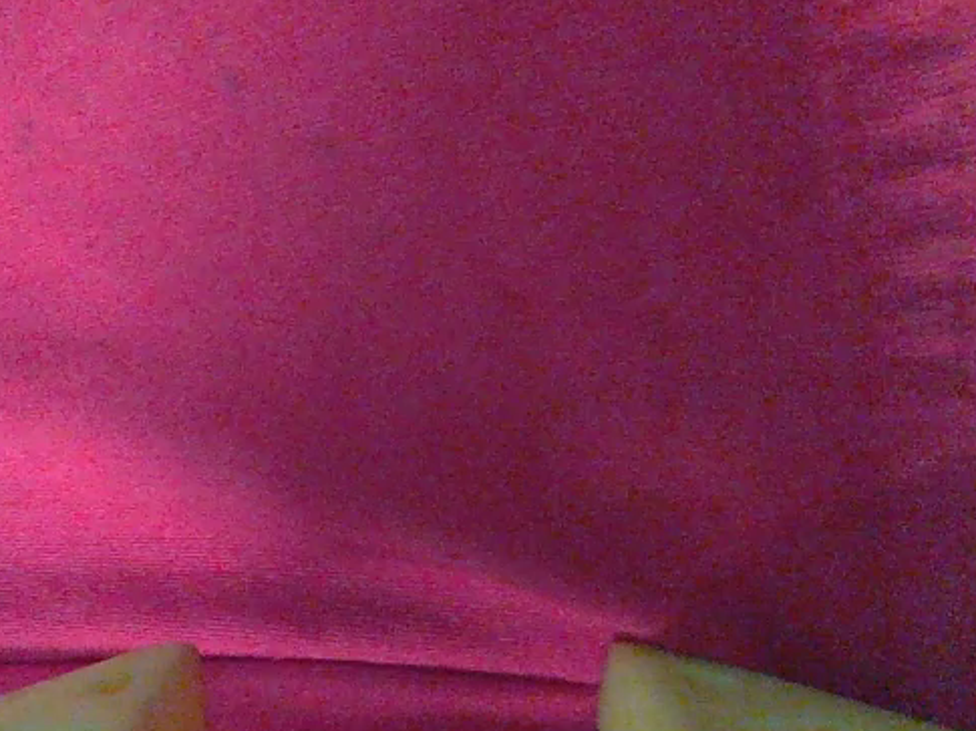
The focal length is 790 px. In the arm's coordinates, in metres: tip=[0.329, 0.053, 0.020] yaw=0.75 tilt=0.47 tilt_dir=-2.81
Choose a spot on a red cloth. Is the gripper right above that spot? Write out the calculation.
Red cloth: at (401, 303)
Spot straight below the gripper: (432, 646)
Gap right in the image ≈ -0.004 m
Gap up in the image ≈ 0.044 m
Image right, in the arm's axes = (cos(yaw), sin(yaw)) = (cos(0.75), sin(0.75)) = (0.732, 0.682)
Image up, in the arm's axes = (-sin(yaw), cos(yaw)) = (-0.682, 0.732)
Move = gap right × image right + gap up × image up = -0.004 × (0.732, 0.682) + 0.044 × (-0.682, 0.732) = (-0.033, 0.029) m
New position = tip + move = (0.329, 0.053) + (-0.033, 0.029) = (0.296, 0.082) m
Distance to move = √((-0.033)² + 0.029²) = 0.044 m
Lined up (within 0.02 m)? 0.044 ≥ 0.02, so no
